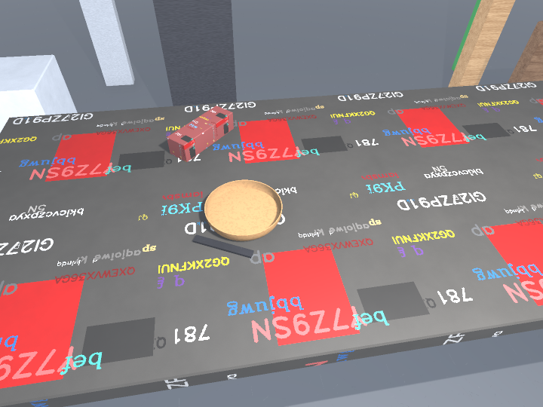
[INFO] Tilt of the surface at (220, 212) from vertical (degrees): 90
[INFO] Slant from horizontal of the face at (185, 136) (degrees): 0
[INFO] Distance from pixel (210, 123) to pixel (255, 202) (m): 0.174
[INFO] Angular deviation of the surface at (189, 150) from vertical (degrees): 0
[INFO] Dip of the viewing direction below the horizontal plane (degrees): 45
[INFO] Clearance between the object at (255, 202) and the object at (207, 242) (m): 0.006
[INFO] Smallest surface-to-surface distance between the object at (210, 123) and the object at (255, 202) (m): 0.096
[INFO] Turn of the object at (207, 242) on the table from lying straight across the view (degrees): 18
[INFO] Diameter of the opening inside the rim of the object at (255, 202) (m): 0.104
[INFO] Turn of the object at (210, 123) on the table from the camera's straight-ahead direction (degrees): 34
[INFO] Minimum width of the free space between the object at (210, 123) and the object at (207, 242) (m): 0.157
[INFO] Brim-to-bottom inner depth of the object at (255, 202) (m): 0.013
